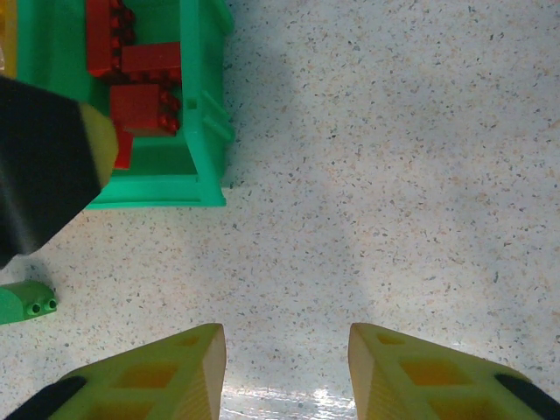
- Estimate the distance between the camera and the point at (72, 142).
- approx. 0.122 meters
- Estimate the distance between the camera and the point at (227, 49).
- approx. 0.276 meters
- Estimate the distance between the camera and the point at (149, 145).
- approx. 0.279 meters
